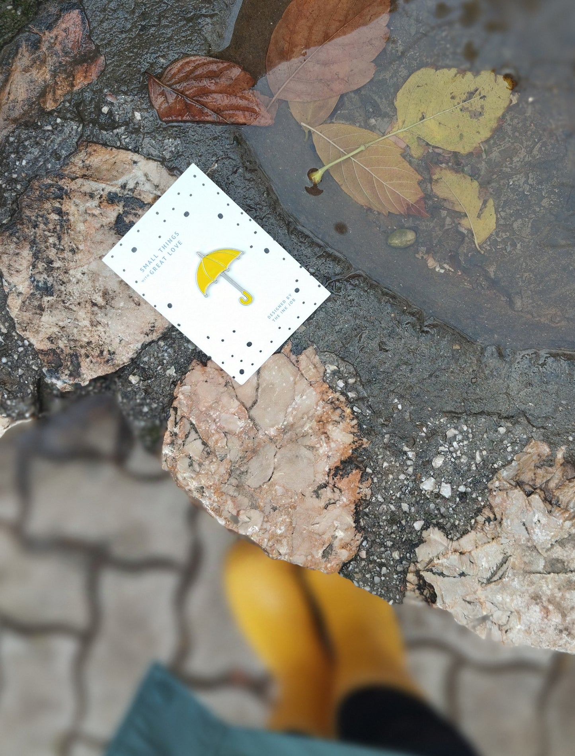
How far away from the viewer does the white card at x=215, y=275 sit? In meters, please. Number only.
0.238
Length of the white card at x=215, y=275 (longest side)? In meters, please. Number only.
0.086
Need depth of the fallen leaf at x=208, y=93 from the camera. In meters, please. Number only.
0.236
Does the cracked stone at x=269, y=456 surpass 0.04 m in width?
Yes.
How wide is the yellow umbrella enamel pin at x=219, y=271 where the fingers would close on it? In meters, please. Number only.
0.025
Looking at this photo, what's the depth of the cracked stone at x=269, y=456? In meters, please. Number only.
0.234
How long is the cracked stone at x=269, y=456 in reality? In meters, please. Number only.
0.111
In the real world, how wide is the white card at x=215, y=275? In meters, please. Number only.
0.059
